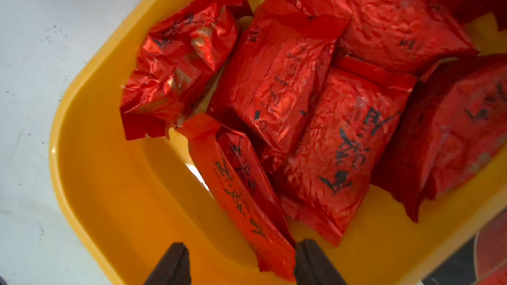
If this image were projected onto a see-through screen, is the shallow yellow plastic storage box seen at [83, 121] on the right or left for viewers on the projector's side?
Left.
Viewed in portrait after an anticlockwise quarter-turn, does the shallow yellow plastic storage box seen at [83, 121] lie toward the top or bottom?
Bottom.
